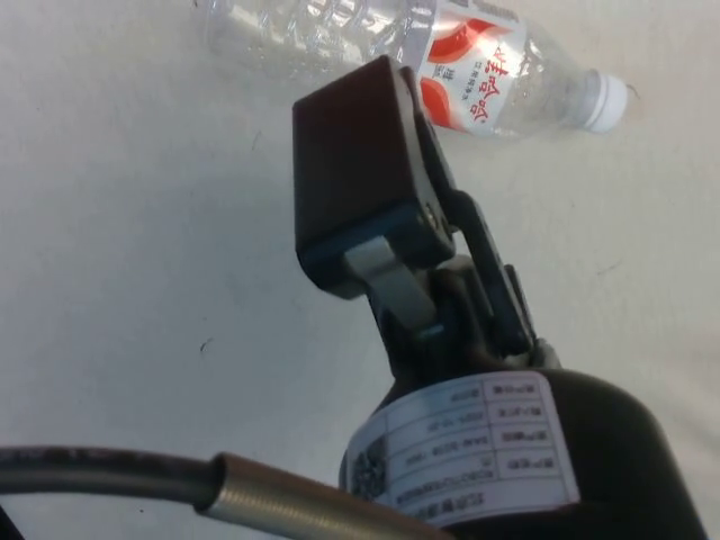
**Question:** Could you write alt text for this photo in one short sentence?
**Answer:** A black robot gripper with a printed label points toward a clear plastic bottle lying on a pale surface.

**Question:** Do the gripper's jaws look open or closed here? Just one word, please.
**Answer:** Closed

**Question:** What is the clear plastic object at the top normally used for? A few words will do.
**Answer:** Holding drinking water

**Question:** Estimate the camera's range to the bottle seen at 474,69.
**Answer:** It's 344 mm away.

